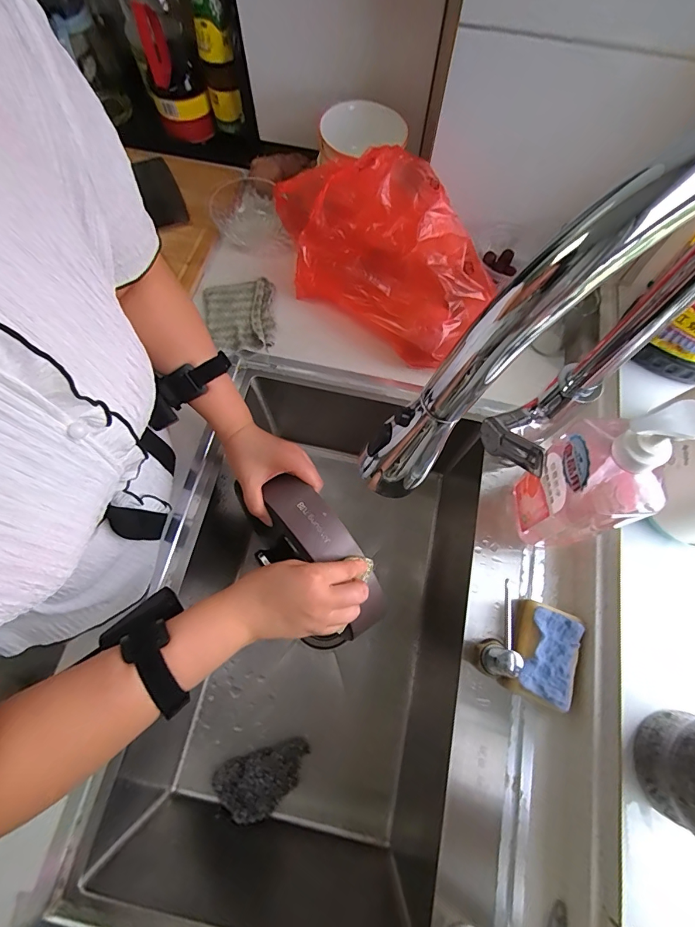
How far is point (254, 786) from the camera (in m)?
0.585
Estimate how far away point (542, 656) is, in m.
0.449
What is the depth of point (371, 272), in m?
0.502
